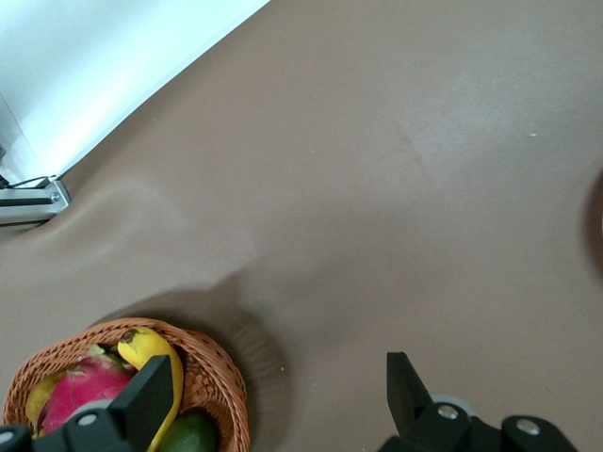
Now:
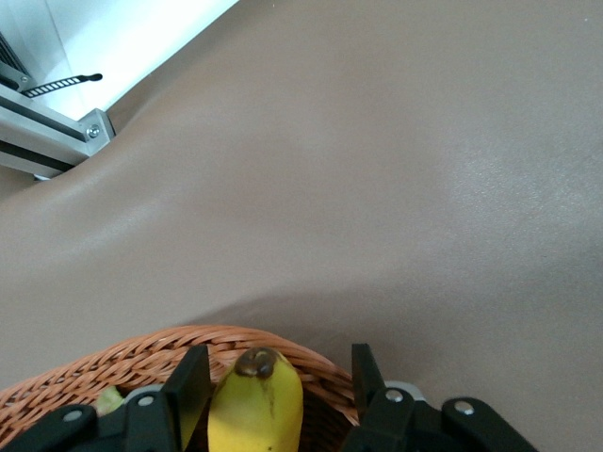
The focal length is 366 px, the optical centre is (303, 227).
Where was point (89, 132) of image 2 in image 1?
[53, 197]
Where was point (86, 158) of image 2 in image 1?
[55, 215]
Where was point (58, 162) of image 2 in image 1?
[37, 221]
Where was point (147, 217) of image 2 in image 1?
[98, 250]
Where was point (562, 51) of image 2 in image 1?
[302, 166]
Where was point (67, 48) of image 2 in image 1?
[20, 128]
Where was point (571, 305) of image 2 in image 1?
[303, 294]
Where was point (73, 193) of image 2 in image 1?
[51, 236]
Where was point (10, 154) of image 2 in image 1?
[10, 227]
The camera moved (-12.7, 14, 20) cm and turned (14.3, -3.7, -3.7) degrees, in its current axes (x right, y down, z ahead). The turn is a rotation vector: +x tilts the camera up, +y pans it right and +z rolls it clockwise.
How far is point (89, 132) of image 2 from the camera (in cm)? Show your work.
Same point in image 1: (53, 197)
Lens distortion: small
With the camera's turn undone = (53, 197) rotated by (-14.3, 3.7, 3.7) degrees = (85, 273)
Parallax in y = 273 − 132 = 141 px
Pixels from centre = 273 − 227 = 46 px
Depth = (focal length × move down − pixels from centre × move ahead) / parallax = (366 × 14 − 46 × 20) / 141 = (5124 − 920) / 141 = 4204 / 141 = 29.8 cm
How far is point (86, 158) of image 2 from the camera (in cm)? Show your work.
Same point in image 1: (55, 215)
Lens distortion: small
With the camera's turn undone = (55, 215) rotated by (-14.3, 3.7, 3.7) degrees = (83, 291)
Parallax in y = 291 − 158 = 133 px
Pixels from centre = 291 − 227 = 64 px
Depth = (focal length × move down − pixels from centre × move ahead) / parallax = (366 × 14 − 64 × 20) / 133 = (5124 − 1280) / 133 = 3844 / 133 = 28.9 cm
